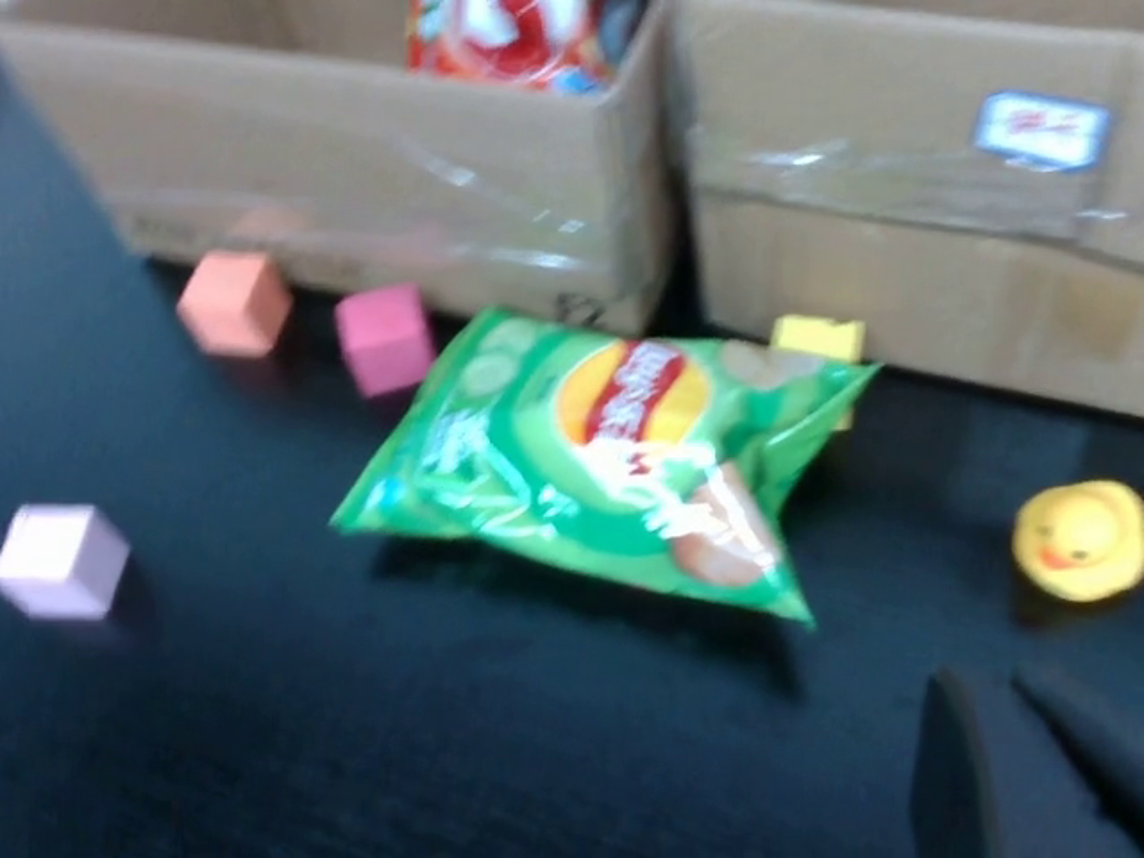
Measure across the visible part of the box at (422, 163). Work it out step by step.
Actual size ≈ 28.9 cm
Edge pixels: (76, 156), (666, 169)
Size in pixels = sqrt((666 - 76)^2 + (169 - 156)^2) = 590 px
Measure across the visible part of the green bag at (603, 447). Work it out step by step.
Actual size ≈ 9.7 cm
Edge pixels: (579, 570), (624, 341)
Size in pixels = sqrt((624 - 579)^2 + (570 - 341)^2) = 233 px
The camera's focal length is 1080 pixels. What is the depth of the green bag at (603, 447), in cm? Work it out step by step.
Distance = focal length * actual size / size in pixels = 1080 * 9.7 / 233 = 45.0 cm
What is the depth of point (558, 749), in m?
0.421
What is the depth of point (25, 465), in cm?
53.3
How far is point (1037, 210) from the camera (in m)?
0.398
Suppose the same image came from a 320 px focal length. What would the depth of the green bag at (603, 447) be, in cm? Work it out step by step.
Distance = focal length * actual size / size in pixels = 320 * 9.7 / 233 = 13.3 cm
